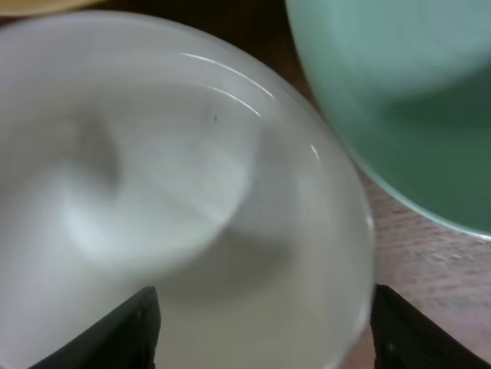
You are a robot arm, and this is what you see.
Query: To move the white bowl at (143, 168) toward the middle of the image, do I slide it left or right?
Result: Right
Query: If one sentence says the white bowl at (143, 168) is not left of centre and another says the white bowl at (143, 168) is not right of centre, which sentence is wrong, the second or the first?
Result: The first
